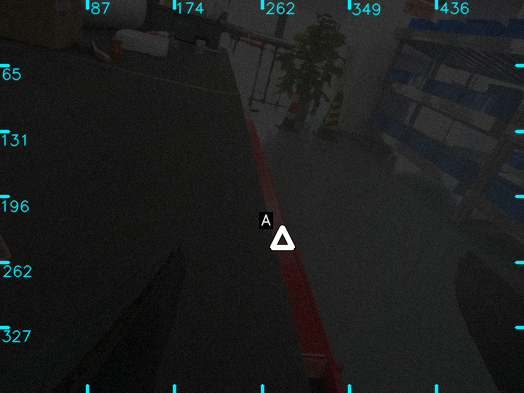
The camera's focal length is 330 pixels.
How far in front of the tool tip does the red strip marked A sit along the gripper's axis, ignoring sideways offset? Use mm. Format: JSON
{"answer_mm": 365}
